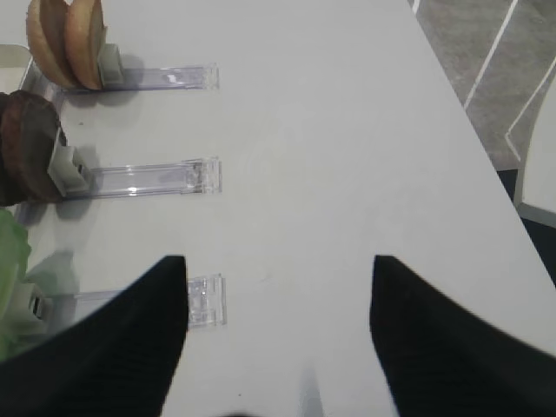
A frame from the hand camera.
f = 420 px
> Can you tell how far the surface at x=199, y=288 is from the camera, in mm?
308
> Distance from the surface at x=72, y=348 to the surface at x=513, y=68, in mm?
2096
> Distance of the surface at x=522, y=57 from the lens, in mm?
1856
